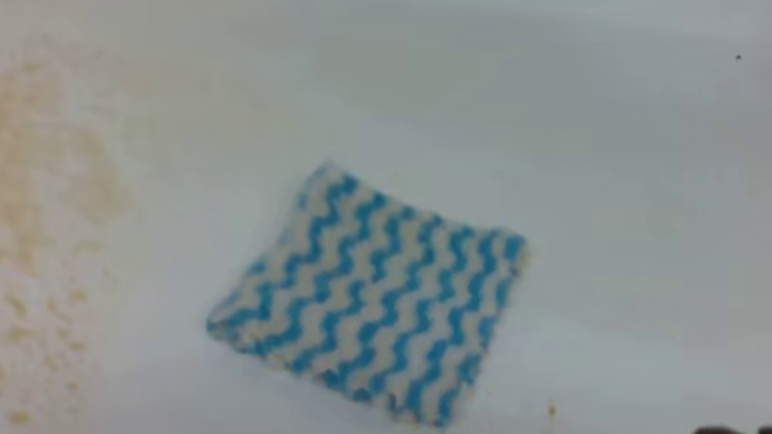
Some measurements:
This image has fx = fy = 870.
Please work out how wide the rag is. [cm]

My estimate is 9.8 cm.

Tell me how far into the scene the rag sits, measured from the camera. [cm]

Depth: 33.5 cm.

